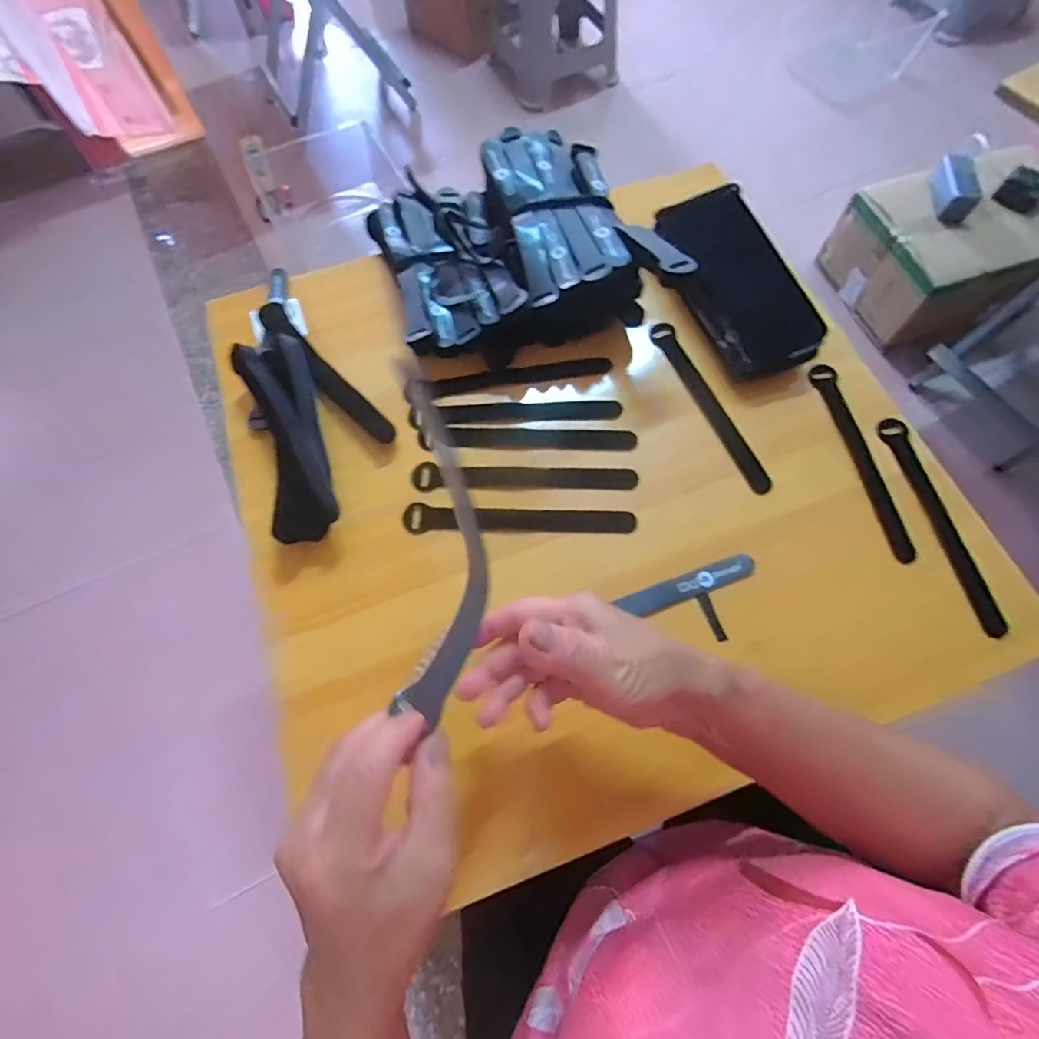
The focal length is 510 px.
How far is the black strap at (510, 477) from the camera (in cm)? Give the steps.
Endpoints: (410, 477), (638, 477)
Physical size ≈ 20.5 cm
Apparent size = 638 - 410 = 228 px
Depth = focal length * physical size / apparent size = 510 * 20.5 / 228 = 45.9 cm
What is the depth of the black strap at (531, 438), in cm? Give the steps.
Endpoints: (451, 438), (636, 440)
Physical size ≈ 17.2 cm
Apparent size = sqrt((636 - 451)^2 + (440 - 438)^2) = 185 px
Depth = focal length * physical size / apparent size = 510 * 17.2 / 185 = 47.4 cm
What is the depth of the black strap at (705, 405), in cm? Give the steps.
Endpoints: (655, 324), (765, 494)
Physical size ≈ 19.0 cm
Apparent size = sqrt((765 - 655)^2 + (494 - 324)^2) = 202 px
Depth = focal length * physical size / apparent size = 510 * 19.0 / 202 = 48.0 cm
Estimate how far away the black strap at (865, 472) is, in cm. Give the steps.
Endpoints: (816, 365), (911, 562)
Physical size ≈ 19.6 cm
Apparent size = sqrt((911 - 816)^2 + (562 - 365)^2) = 219 px
Depth = focal length * physical size / apparent size = 510 * 19.6 / 219 = 45.6 cm
